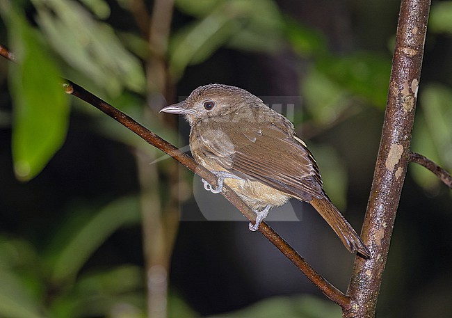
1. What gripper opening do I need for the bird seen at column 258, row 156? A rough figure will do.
About 2 in.
